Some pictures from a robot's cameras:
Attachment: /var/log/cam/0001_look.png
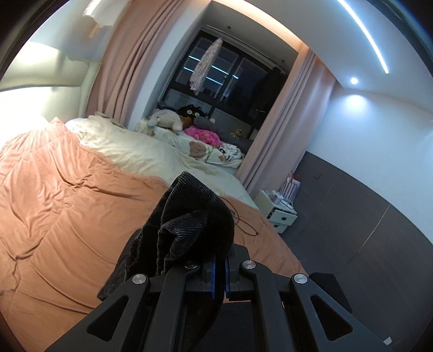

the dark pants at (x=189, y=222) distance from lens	8 centimetres
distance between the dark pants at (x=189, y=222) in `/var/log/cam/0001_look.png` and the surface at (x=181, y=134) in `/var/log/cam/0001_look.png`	169 centimetres
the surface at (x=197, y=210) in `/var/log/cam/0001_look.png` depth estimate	8 centimetres
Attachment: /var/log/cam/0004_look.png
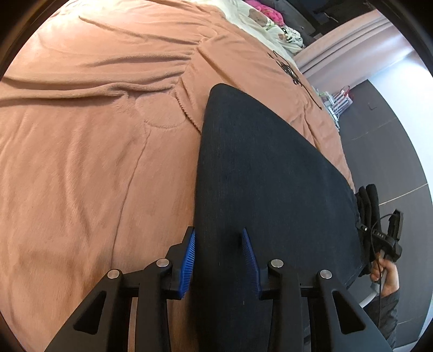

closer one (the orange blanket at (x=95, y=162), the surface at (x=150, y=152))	The orange blanket at (x=95, y=162)
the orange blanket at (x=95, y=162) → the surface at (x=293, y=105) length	47 centimetres
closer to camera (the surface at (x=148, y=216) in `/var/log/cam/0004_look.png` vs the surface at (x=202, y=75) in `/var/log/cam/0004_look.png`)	The surface at (x=148, y=216) in `/var/log/cam/0004_look.png`
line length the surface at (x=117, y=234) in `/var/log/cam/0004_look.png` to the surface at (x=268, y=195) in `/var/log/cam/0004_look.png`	14 centimetres
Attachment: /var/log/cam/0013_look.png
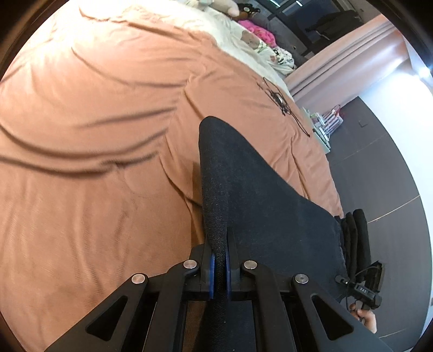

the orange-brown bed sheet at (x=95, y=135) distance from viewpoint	15 centimetres
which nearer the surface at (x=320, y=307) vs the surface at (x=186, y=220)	The surface at (x=320, y=307)
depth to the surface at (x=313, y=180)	49 centimetres
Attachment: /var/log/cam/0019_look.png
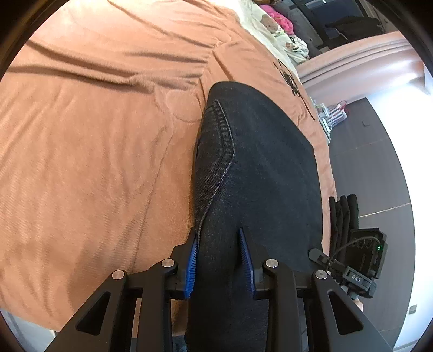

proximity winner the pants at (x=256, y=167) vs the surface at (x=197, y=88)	The pants at (x=256, y=167)
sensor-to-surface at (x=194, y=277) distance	8 centimetres
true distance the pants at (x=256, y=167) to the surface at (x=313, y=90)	176 centimetres
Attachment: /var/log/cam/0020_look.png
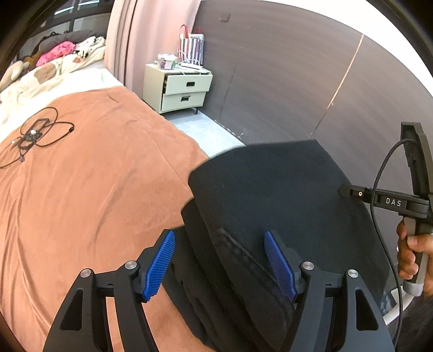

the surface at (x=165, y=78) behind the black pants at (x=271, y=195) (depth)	74 centimetres
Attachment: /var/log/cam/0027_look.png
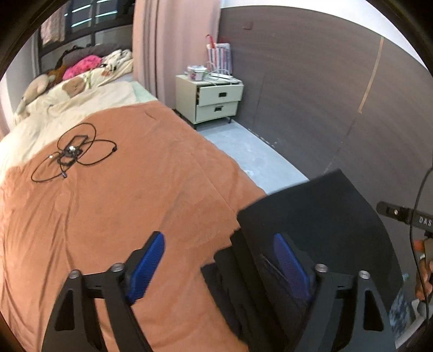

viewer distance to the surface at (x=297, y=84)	81 centimetres
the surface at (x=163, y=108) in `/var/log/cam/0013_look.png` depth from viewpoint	24 centimetres
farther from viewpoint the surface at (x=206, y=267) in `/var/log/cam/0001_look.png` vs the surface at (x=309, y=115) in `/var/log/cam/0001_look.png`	The surface at (x=309, y=115) in `/var/log/cam/0001_look.png`
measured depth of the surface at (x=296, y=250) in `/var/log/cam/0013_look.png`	22 centimetres
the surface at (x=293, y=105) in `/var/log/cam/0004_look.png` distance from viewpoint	39 centimetres
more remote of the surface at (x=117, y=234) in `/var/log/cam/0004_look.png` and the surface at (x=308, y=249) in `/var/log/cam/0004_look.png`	The surface at (x=308, y=249) in `/var/log/cam/0004_look.png`
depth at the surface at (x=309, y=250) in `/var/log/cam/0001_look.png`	143 centimetres
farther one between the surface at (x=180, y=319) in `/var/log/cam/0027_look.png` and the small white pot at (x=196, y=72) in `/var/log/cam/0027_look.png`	The small white pot at (x=196, y=72) in `/var/log/cam/0027_look.png`
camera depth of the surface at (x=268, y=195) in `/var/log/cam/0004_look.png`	16 centimetres
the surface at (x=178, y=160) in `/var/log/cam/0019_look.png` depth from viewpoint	16 centimetres
